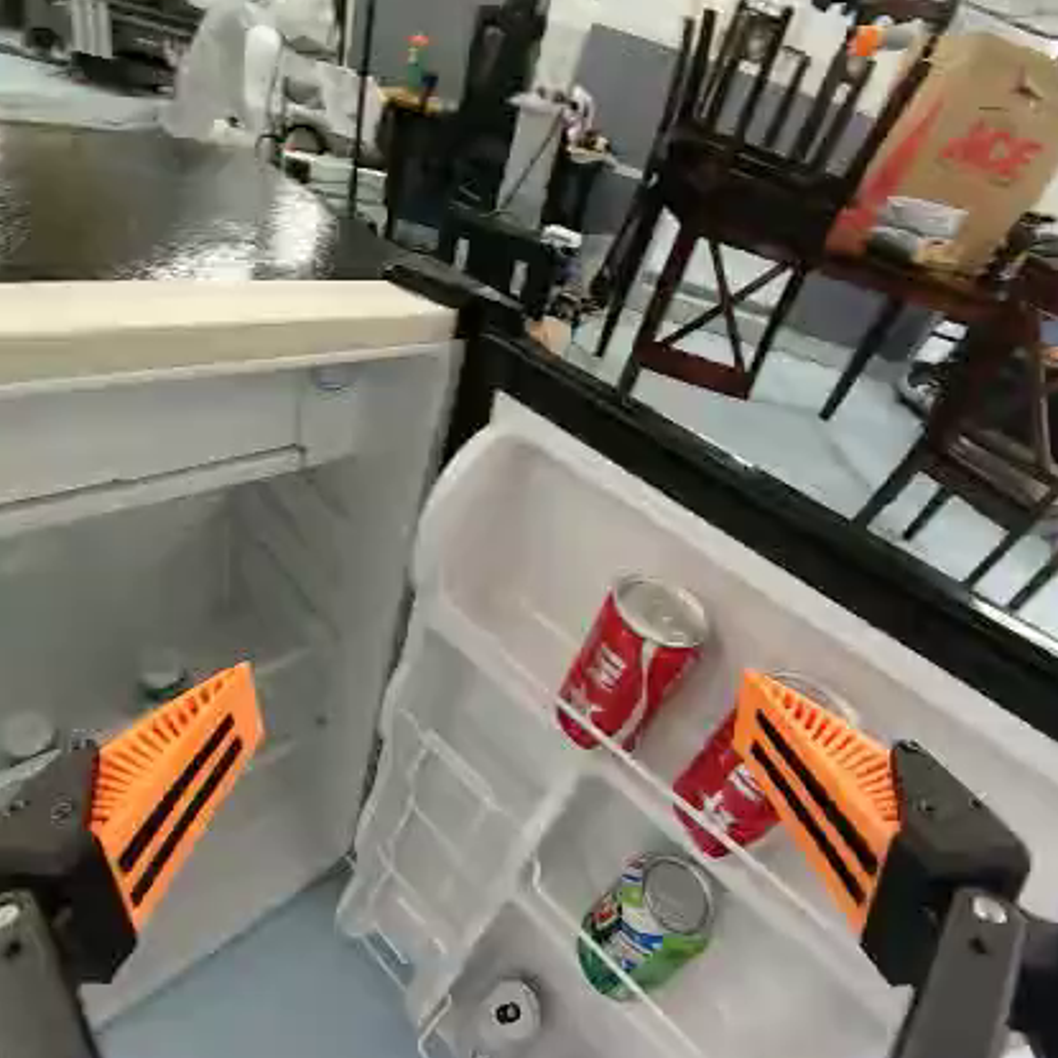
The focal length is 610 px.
Could you tell me the width of the red can located at <646, 638>? -> Roughly 49 millimetres
How much does the red can located at <646, 638> measure along its longest side? -> Roughly 103 millimetres
What's the depth of the red can located at <646, 638> in this frame? -> Roughly 305 millimetres
Quick one: the green can located at <651, 919> or the cardboard box located at <998, 115>, which is farther out from the camera? -> The cardboard box
